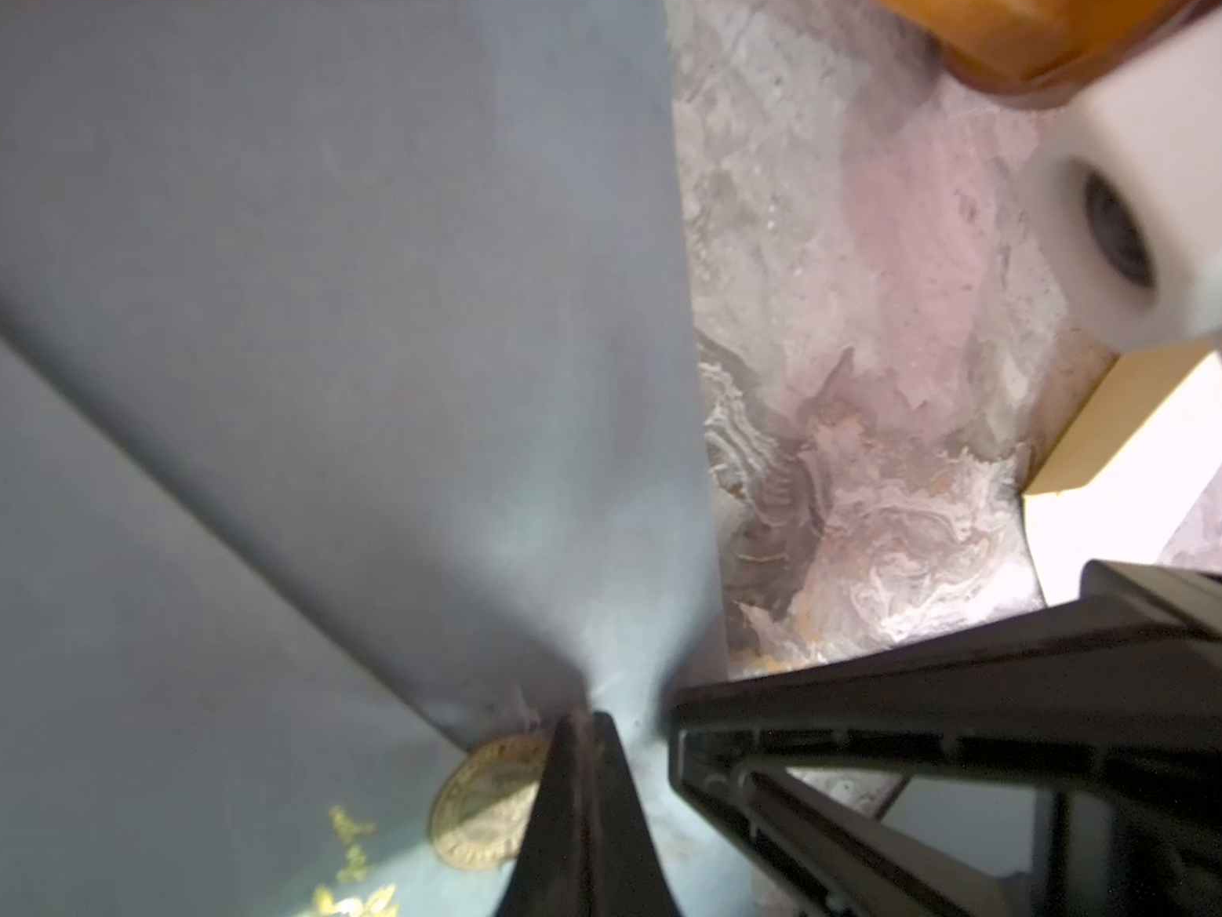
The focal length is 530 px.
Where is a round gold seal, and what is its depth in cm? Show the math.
Position in the image: (483, 808)
Edges: (462, 870), (503, 737)
Size in the image = sqrt((503 - 462)^2 + (870 - 737)^2) = 139 px
Real size: about 2.4 cm
Distance from the camera = focal length * real size / size in the image = 530 * 2.4 / 139 = 9.2 cm
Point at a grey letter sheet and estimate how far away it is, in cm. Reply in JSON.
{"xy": [246, 300], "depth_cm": 6.1}
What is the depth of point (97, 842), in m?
0.065
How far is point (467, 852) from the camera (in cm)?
9.2
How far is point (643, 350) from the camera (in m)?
0.087
